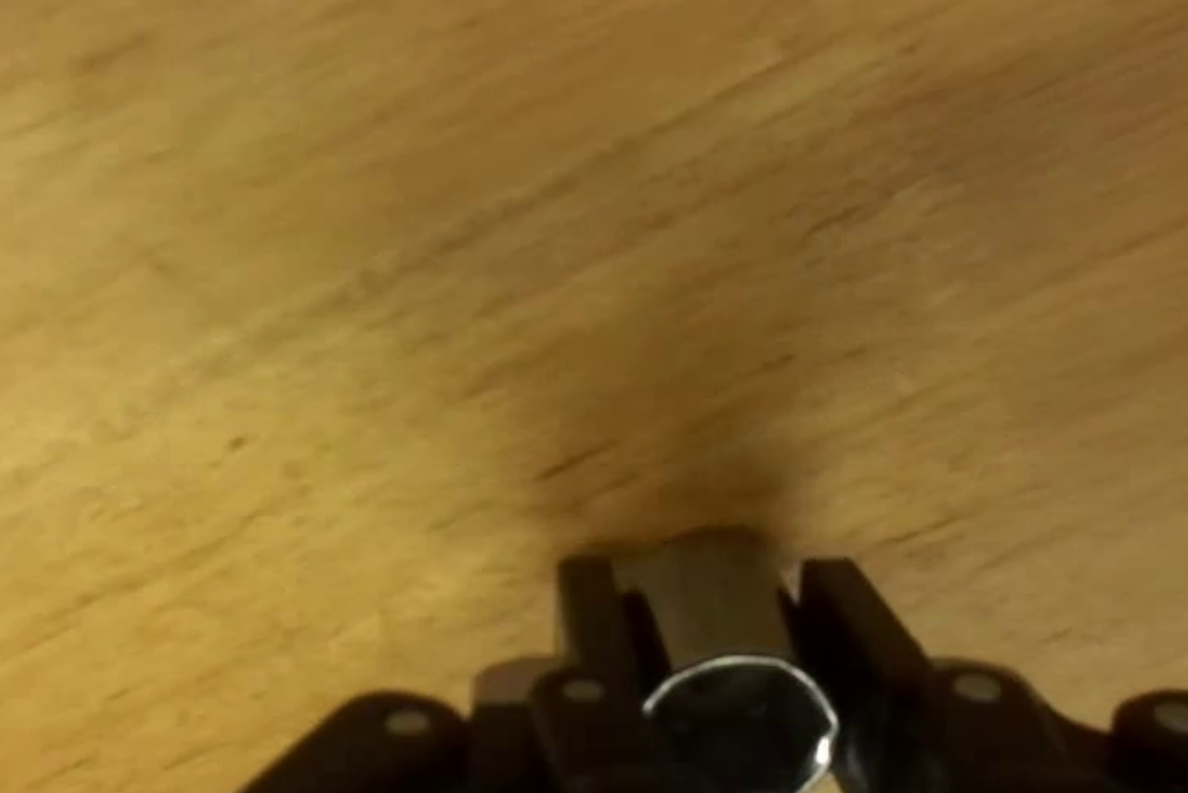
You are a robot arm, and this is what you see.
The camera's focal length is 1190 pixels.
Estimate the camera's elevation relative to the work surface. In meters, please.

0.150 meters

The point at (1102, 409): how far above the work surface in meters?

0.000 meters

